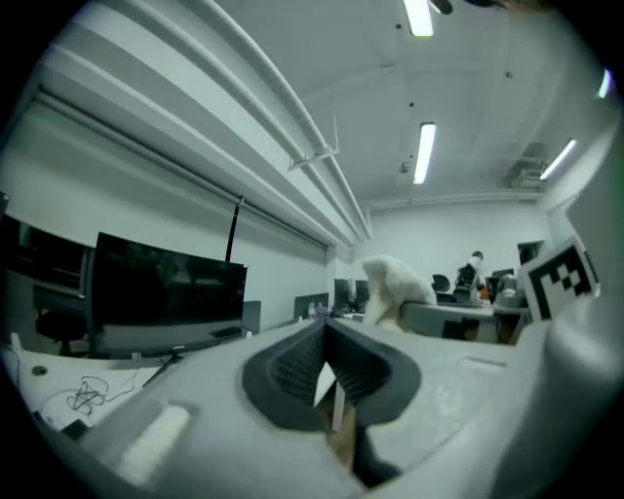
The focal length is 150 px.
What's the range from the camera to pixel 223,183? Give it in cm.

About 74 cm

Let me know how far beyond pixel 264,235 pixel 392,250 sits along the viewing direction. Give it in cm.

About 113 cm

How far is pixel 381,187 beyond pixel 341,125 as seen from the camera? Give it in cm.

About 97 cm

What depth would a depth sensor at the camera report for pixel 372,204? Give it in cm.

About 234 cm

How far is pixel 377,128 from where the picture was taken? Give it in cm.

About 132 cm

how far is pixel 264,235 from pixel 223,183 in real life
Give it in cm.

About 48 cm

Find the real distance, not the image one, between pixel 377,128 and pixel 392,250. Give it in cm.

About 179 cm

